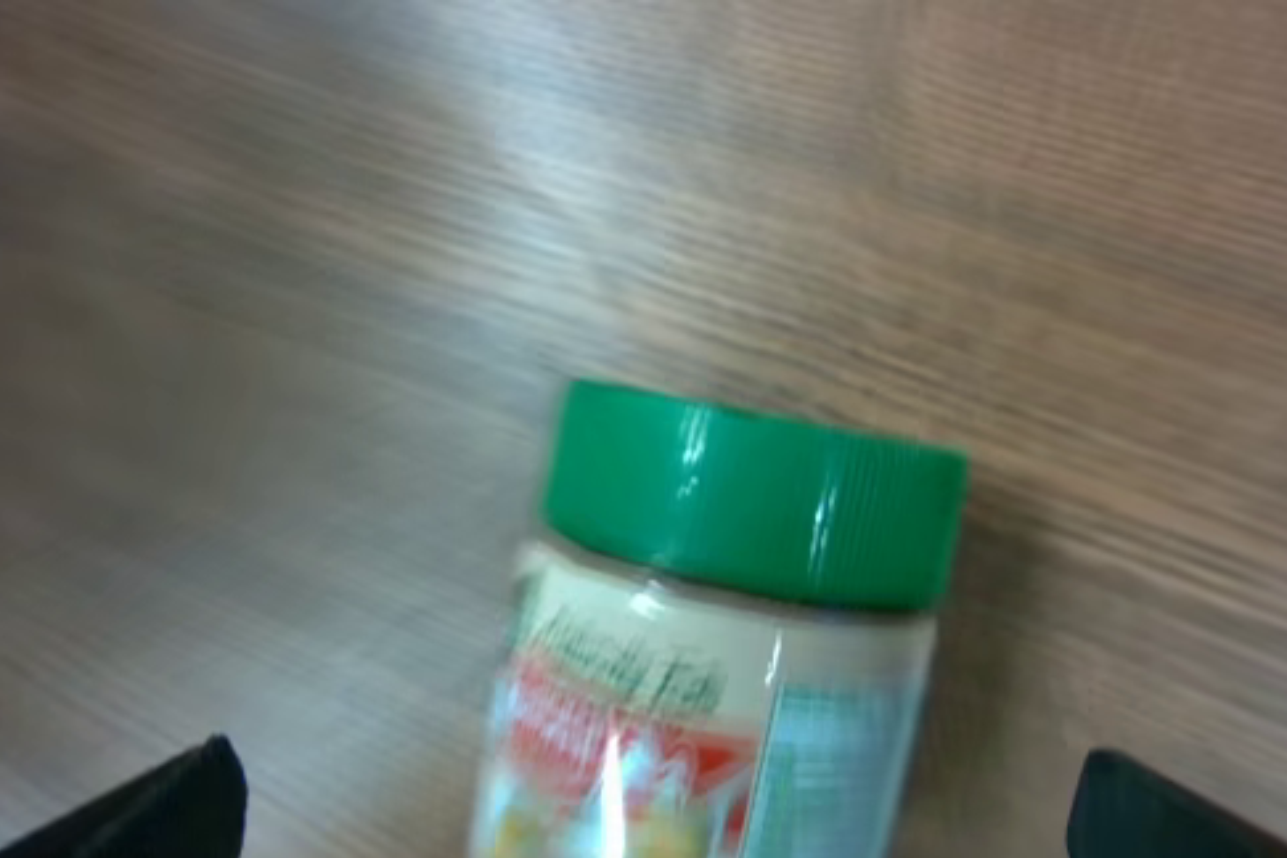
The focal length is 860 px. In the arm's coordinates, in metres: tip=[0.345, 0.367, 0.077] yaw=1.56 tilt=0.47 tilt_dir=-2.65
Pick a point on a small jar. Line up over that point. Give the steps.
Small jar: at (732, 570)
Going straight down, the gripper lands at: (697, 725)
Error right in the picture ≈ 0.004 m
Error up in the picture ≈ 0.021 m
Picture right, in the arm's axes = (cos(yaw), sin(yaw)) = (cos(1.56), sin(1.56)) = (0.011, 1.000)
Picture up, in the arm's axes = (-sin(yaw), cos(yaw)) = (-1.000, 0.011)
Move = error right · picture right + error up · picture up = 0.004 · (0.011, 1.000) + 0.021 · (-1.000, 0.011) = (-0.021, 0.004) m
Goal = tip + move = (0.345, 0.367) + (-0.021, 0.004) = (0.324, 0.371) m
Distance to move = √((-0.021)² + 0.004²) = 0.021 m
Lined up before moving (within 0.02 m)? 0.021 ≥ 0.02, so no
